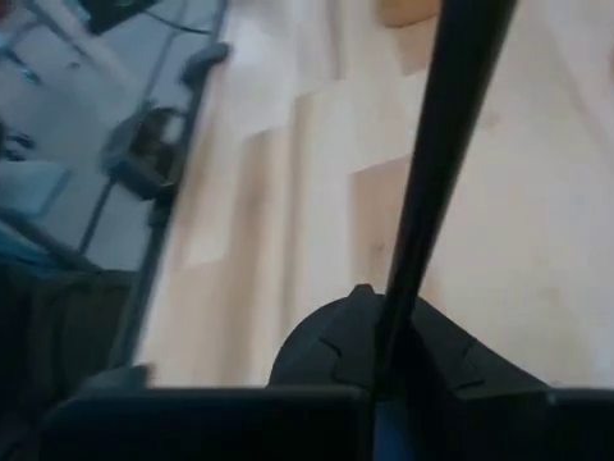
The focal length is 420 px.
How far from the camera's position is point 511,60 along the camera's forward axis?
243 millimetres

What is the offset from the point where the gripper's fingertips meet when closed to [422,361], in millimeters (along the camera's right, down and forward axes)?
(0, 3, -37)

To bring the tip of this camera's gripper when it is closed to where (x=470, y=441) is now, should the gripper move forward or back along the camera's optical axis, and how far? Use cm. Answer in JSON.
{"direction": "back", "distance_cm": 5.7}

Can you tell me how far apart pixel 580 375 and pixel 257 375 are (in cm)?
14.3

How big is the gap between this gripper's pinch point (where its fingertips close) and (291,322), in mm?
118

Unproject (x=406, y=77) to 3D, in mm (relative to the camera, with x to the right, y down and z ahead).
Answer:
(68, -104, 281)

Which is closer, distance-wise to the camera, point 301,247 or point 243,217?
point 301,247

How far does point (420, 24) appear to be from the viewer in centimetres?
30.5

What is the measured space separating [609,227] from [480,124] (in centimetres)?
9.0

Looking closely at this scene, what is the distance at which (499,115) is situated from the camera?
225 millimetres

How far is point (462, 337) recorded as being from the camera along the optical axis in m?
0.073

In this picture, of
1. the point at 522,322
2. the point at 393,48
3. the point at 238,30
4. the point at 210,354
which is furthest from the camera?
the point at 238,30

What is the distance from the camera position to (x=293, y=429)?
0.120ft

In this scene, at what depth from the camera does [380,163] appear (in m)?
0.249

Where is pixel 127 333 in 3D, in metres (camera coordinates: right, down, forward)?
(-0.112, 0.065, 0.271)

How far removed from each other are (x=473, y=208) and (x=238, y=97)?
24.4 cm

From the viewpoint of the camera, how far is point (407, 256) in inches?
2.44

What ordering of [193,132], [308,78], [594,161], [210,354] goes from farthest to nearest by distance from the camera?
[193,132], [308,78], [210,354], [594,161]

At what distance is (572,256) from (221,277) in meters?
0.189

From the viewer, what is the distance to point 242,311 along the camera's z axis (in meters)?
0.238

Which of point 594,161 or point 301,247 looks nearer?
point 594,161

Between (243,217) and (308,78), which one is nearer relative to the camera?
(243,217)

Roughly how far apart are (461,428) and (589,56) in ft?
0.804

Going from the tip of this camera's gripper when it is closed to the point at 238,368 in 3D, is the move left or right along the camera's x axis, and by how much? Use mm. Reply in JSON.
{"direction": "left", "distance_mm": 55}

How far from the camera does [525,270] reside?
0.571 ft

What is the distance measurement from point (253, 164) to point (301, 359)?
252 mm

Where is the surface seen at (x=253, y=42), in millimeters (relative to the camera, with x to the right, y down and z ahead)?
(-51, -184, 417)
